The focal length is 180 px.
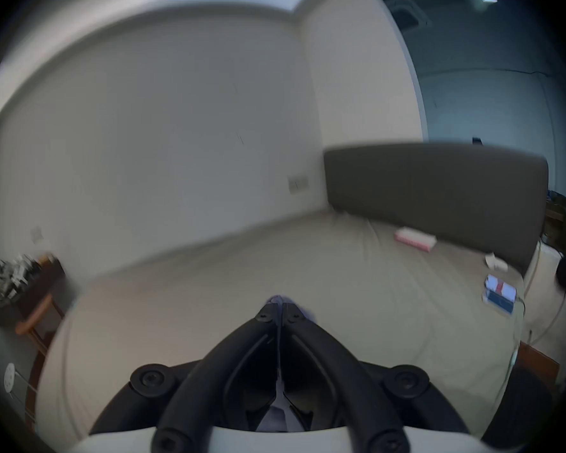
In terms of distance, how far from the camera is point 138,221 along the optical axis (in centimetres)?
89.9

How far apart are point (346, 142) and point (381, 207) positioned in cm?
52.9

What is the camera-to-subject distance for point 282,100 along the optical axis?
113.3 cm

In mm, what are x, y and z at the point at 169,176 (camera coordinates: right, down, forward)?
(-692, -308, 936)

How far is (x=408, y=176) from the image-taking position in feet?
2.569

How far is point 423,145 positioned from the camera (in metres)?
0.648

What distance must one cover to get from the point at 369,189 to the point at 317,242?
50.4cm

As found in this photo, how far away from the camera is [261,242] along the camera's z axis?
1.042m

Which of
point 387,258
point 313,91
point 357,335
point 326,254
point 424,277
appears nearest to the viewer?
point 357,335

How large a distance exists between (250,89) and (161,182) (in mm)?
864

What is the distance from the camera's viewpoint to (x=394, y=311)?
1.424 feet

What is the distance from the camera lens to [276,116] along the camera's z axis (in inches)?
45.18

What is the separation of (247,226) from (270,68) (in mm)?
1223

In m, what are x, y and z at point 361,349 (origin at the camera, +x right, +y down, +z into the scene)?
(0.194, 0.299, 0.350)

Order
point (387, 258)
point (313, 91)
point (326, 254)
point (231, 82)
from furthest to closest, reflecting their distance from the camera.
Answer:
1. point (313, 91)
2. point (231, 82)
3. point (326, 254)
4. point (387, 258)

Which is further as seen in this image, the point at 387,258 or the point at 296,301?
the point at 387,258

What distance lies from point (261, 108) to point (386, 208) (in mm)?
1056

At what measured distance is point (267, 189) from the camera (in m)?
1.263

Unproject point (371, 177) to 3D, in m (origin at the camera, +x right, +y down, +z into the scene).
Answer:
(0.548, -0.300, 1.010)

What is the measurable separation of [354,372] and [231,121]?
127.9cm

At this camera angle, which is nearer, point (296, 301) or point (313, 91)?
point (296, 301)

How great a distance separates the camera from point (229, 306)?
57.0cm
